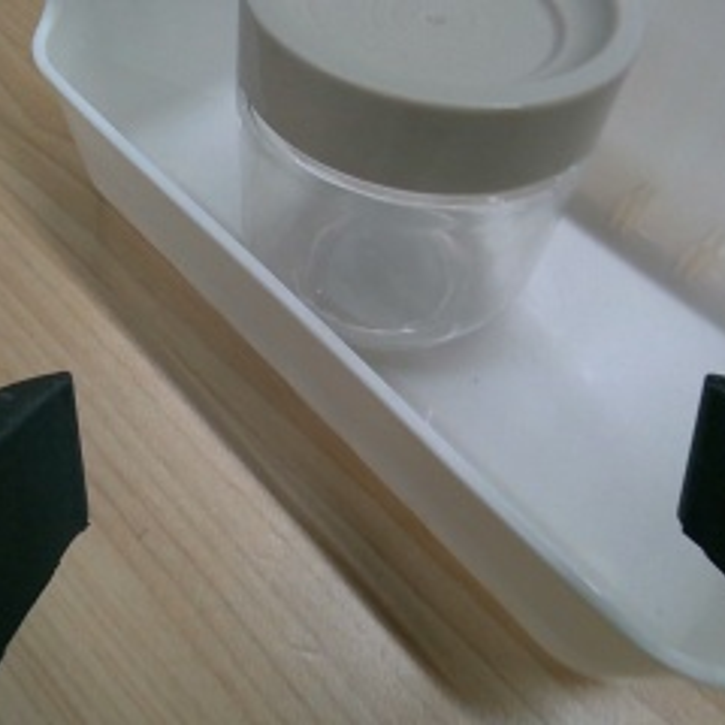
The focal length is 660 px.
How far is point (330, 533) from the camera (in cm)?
15.9
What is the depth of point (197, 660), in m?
0.142
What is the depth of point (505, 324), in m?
0.194
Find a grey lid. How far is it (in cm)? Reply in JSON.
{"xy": [442, 98], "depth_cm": 10.7}
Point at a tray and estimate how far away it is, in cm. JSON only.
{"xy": [521, 430], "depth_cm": 17.6}
